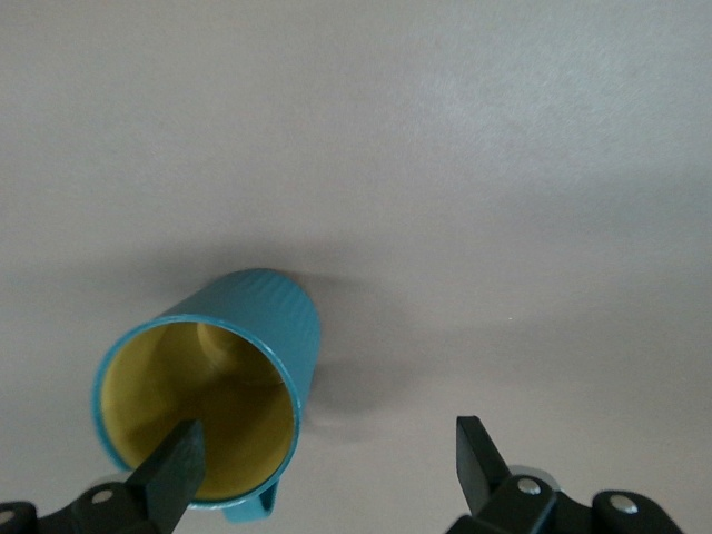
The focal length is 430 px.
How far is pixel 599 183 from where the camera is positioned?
0.236 meters

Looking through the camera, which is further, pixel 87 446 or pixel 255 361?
pixel 87 446

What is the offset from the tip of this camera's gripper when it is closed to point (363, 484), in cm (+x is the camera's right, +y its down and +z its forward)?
(1.4, 8.0, 11.3)

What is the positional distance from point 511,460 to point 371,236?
0.544 ft

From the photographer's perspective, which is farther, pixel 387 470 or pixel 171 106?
pixel 387 470

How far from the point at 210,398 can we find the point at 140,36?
19.8 cm

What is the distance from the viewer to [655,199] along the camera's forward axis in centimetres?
23.6

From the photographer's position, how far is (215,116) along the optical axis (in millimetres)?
235

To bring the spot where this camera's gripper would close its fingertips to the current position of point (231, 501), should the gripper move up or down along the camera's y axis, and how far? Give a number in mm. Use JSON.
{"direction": "down", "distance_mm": 31}

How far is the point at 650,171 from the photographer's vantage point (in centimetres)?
23.4

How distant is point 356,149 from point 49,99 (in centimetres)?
17.2

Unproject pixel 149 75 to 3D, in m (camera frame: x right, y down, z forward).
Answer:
(-0.114, -0.105, 0.232)

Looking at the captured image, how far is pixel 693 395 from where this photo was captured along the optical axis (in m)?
0.258

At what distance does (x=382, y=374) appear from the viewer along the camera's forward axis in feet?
0.858

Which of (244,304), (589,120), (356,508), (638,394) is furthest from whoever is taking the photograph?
(356,508)

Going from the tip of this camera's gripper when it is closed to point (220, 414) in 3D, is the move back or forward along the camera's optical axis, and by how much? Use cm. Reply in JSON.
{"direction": "forward", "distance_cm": 6.0}

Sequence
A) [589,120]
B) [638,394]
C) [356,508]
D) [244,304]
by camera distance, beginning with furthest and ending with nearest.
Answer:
[356,508] → [638,394] → [589,120] → [244,304]

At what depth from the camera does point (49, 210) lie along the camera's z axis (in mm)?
247

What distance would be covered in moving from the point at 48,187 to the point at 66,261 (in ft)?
0.144

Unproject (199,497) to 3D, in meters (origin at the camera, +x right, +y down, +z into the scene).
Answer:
(-0.062, 0.089, 0.166)

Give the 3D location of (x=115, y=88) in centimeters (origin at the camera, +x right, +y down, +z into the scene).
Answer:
(-13.3, -9.9, 23.4)

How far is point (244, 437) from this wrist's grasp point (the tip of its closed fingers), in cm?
6.8

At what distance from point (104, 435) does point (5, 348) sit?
153mm

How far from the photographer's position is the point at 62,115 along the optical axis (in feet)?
0.778

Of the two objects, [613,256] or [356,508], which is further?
[356,508]

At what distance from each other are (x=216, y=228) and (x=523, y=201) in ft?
0.571

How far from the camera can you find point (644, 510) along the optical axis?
0.303 ft
